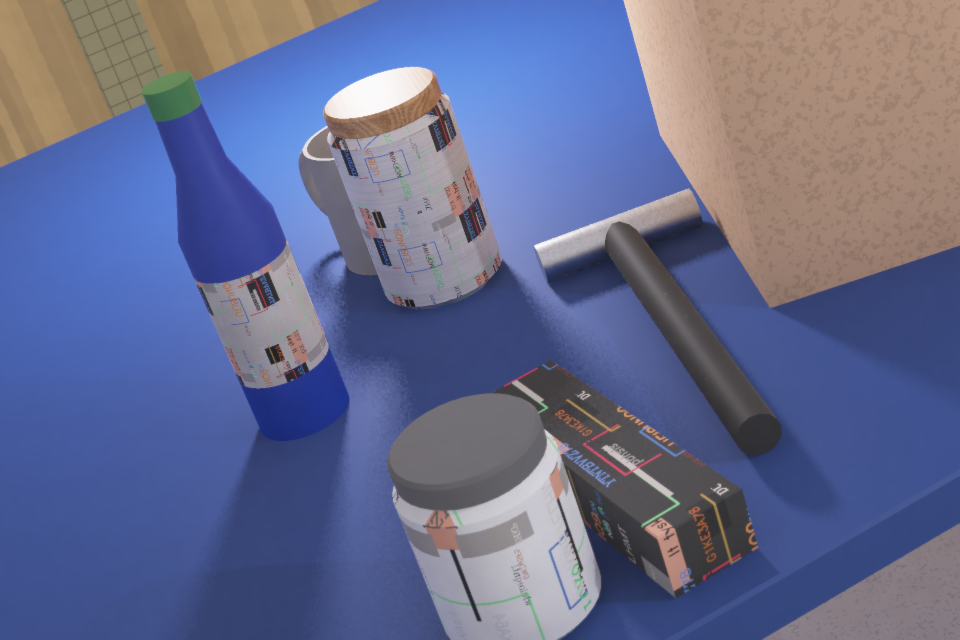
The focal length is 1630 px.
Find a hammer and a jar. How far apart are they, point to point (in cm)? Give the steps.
Hammer: pixel (669, 307), depth ≈ 95.8 cm
Jar: pixel (412, 188), depth ≈ 105.5 cm
Offset across the image ≈ 17.3 cm
Depth offset = 105.5 - 95.8 = 9.7 cm
Total distance = √(offset across the image² + depth offset²) = √(17.3² + 9.7²) = 19.8 cm
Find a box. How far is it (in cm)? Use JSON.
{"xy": [639, 484], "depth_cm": 79.4}
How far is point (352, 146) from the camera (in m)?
1.049
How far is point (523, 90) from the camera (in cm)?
140.8
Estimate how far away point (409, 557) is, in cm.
86.4
